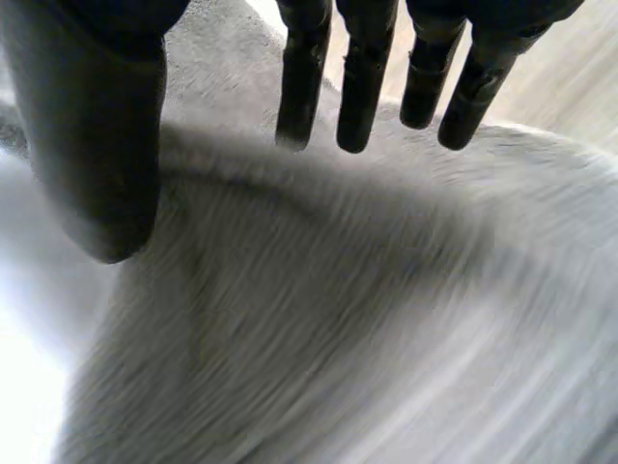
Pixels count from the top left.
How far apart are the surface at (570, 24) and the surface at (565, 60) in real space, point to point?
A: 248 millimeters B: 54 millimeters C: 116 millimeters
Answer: B
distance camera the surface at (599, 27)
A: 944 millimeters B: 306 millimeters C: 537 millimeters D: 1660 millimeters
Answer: C
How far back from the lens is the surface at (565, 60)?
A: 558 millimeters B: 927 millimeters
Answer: A
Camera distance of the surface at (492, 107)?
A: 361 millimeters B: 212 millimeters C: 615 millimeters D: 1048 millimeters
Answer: C
